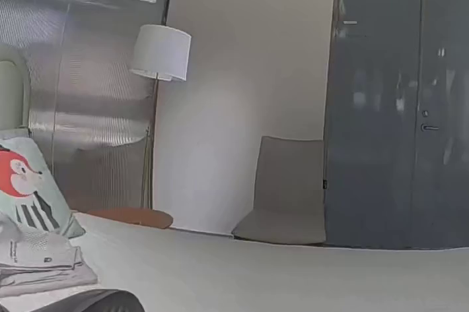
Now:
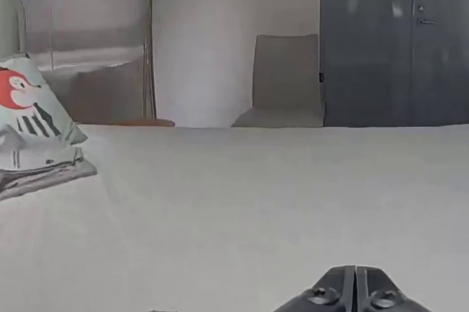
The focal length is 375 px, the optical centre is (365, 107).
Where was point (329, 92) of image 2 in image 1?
[332, 195]
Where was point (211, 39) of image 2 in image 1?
[214, 129]
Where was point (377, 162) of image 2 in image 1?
[387, 295]
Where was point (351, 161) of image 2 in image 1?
[361, 293]
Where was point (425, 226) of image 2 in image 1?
out of view
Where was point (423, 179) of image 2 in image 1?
out of view
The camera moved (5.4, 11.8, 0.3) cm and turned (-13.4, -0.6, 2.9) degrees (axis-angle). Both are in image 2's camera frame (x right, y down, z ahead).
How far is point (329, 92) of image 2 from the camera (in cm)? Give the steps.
Same point in image 1: (332, 195)
Lens distortion: small
With the camera's turn undone = (332, 195) rotated by (13.4, 0.6, -2.9) degrees = (339, 107)
Shift in y = 107 - 92 = 15 px
Pixels from centre = 107 - 107 = 0 px
Depth = (focal length * move down - pixels from centre * move ahead) / shift = (375 * 11.8 - 0 * 0.3) / 15 = (4425 - 0) / 15 = 4425 / 15 = 295.0 cm
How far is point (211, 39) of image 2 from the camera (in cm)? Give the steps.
Same point in image 1: (214, 129)
Lens distortion: too large to triangulate
Estimated depth ≈ 273.8 cm
